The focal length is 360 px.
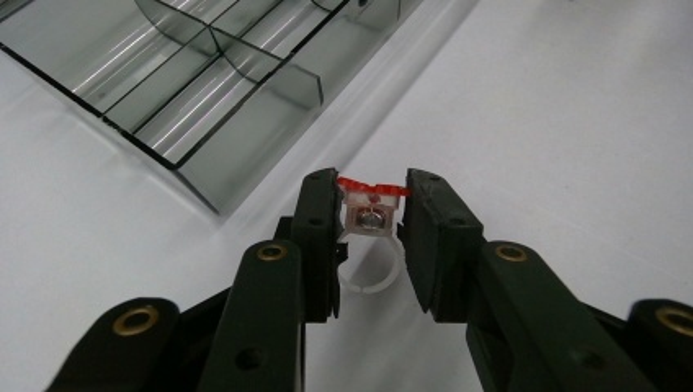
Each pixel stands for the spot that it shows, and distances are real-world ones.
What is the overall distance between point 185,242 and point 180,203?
18 mm

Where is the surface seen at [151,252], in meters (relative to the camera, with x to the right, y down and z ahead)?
(-0.075, 0.022, 0.135)

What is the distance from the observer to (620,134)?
14.4 cm

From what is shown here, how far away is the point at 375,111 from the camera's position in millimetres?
158

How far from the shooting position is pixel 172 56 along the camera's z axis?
0.182m

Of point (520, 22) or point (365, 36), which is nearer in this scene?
point (365, 36)

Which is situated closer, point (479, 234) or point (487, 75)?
point (479, 234)

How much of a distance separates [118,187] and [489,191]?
153 millimetres

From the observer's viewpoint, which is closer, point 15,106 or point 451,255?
point 451,255

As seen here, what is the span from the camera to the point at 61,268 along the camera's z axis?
13.5 cm

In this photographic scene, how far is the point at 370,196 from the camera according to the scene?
92mm

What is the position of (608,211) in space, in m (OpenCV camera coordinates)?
(0.096, 0.006, 0.129)

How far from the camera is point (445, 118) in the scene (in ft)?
0.504

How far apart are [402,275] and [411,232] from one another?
3.5 centimetres

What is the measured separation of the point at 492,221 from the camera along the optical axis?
0.429ft

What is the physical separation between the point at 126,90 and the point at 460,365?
0.623ft

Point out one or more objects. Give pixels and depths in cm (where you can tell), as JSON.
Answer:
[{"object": "box", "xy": [203, 74], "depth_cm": 17.3}, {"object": "white table", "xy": [572, 98], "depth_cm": 15.3}, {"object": "small plastic ring", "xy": [371, 245]}]

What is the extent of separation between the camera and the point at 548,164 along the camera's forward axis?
14.0 cm
